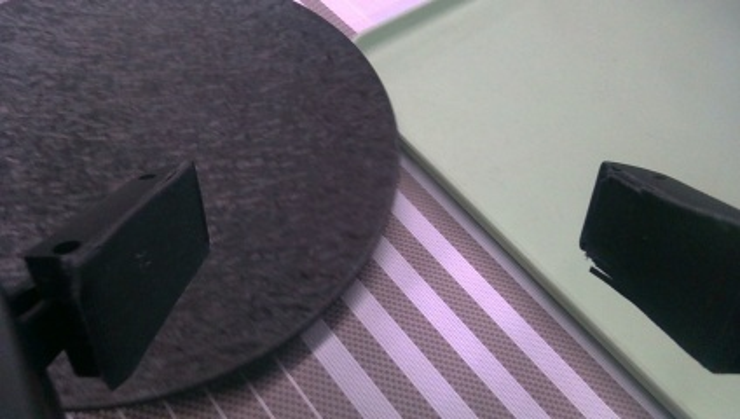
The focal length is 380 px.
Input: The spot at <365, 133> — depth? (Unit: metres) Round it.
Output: 0.18 metres.
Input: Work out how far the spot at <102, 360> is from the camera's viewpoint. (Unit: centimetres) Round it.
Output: 6 centimetres.
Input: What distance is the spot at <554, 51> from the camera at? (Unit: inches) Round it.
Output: 10 inches.
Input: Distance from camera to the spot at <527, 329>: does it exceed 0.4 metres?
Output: No.
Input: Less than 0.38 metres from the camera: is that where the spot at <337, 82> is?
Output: Yes.
